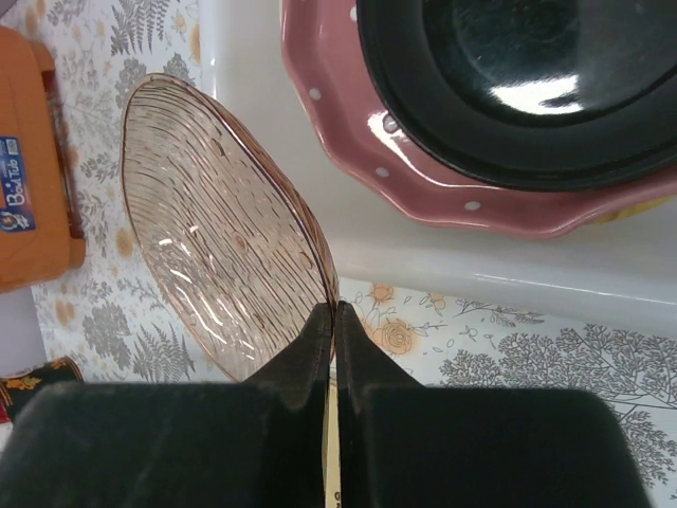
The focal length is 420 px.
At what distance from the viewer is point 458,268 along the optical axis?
0.161 m

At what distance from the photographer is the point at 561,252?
159mm

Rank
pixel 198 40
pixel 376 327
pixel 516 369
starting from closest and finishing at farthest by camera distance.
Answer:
pixel 516 369
pixel 376 327
pixel 198 40

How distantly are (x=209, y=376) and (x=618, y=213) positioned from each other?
0.442 metres

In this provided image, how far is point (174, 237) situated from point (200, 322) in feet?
0.154

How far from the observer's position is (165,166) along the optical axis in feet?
0.633

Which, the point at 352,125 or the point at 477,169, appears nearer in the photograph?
the point at 477,169

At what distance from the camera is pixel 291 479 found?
5.4 cm

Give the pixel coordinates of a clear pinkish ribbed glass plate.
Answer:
(213, 234)

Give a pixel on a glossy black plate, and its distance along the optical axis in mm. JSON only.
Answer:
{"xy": [518, 74], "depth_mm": 165}

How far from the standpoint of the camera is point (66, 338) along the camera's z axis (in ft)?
2.362

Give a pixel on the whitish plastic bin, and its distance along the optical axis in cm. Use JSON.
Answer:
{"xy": [266, 106], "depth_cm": 36.5}

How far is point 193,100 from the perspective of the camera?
6.37 inches

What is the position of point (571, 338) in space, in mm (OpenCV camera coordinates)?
(146, 50, 258)

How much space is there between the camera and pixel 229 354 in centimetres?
21.5

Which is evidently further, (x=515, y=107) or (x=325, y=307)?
(x=515, y=107)

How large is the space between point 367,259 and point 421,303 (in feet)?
0.465

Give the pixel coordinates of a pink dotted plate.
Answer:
(423, 159)

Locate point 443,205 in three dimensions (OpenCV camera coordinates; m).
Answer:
(0.046, -0.023, 0.184)

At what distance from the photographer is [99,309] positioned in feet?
2.041

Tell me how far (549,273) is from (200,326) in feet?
0.560
